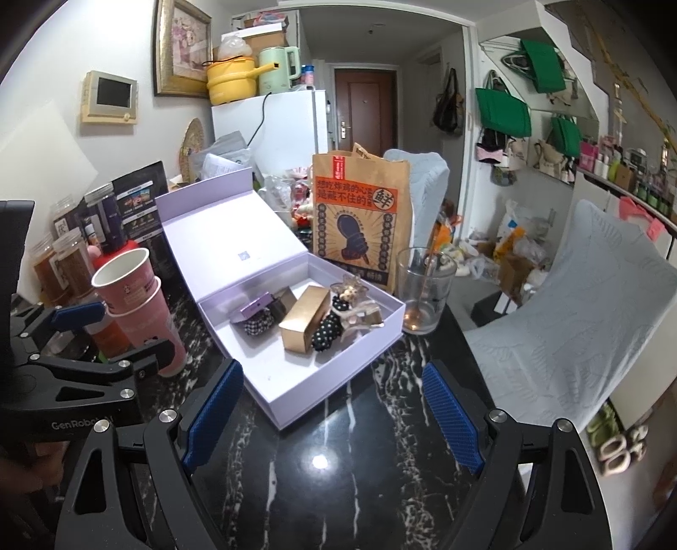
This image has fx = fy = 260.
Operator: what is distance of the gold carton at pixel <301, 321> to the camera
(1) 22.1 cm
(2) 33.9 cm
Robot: (2) 33.9 cm
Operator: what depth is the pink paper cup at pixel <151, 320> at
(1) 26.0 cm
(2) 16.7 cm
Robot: (1) 26.0 cm
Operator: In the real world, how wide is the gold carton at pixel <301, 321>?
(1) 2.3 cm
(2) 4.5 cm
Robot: (2) 4.5 cm
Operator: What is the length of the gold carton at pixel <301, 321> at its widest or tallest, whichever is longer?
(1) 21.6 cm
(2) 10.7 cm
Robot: (2) 10.7 cm
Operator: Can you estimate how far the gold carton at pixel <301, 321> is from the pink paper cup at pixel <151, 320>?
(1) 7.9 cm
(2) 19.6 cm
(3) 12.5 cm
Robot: (2) 19.6 cm
